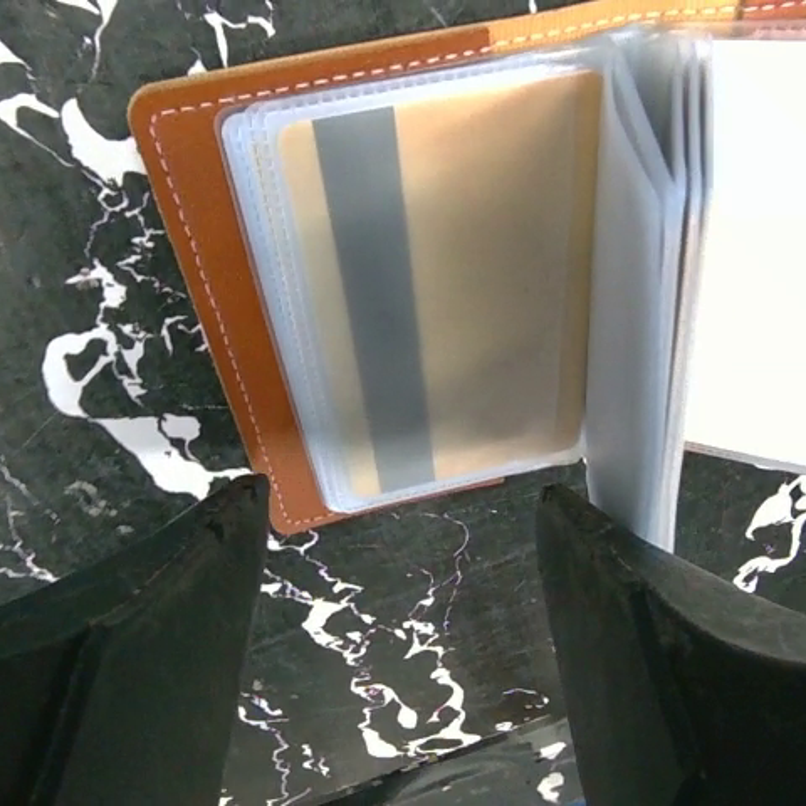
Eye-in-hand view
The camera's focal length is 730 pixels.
- Fingertips to the card holder at <509, 251>, what's the distance?
- 0.054 metres
